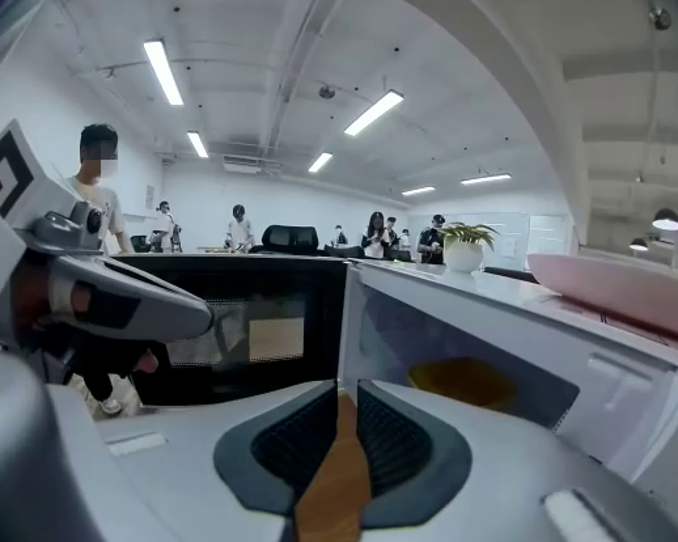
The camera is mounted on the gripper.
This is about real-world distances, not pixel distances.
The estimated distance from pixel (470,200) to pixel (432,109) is 285 cm.
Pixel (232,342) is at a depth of 27 cm.
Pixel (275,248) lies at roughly 120 cm from the camera.
